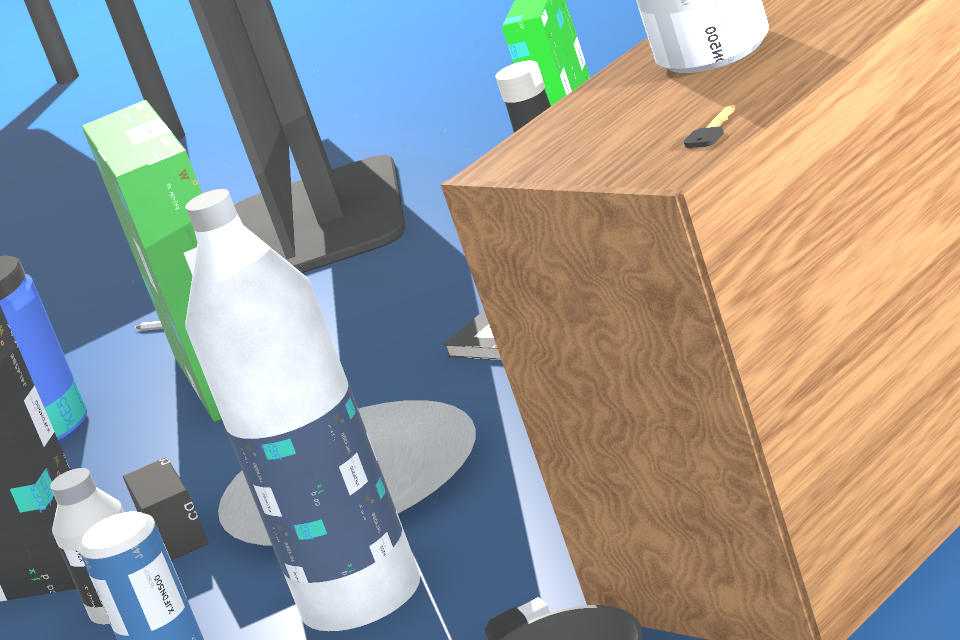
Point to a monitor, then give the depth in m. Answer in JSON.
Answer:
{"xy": [280, 121], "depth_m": 2.511}

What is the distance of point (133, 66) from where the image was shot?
2.906m

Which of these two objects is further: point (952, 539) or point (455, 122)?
point (455, 122)

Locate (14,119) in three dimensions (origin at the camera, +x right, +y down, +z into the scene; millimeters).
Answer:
(-544, -234, 3202)

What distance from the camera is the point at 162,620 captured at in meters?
1.809

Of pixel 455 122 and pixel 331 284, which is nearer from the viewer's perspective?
pixel 331 284

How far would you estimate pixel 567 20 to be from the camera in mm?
2353

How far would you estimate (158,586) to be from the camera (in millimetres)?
1802

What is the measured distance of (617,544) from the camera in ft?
5.666

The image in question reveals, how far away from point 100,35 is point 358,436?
167.5 centimetres

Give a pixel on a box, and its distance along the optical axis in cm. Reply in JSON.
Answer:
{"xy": [167, 506], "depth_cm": 203.3}

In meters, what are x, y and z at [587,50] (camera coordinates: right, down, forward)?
(0.109, -0.274, 2.786)

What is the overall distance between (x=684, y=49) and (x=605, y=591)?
0.352m

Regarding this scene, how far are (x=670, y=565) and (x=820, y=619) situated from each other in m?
0.106

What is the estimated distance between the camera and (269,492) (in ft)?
6.018

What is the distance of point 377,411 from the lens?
213.6 centimetres

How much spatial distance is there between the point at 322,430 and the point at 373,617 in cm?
14.3

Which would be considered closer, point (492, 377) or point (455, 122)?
point (492, 377)

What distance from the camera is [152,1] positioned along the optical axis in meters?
3.478
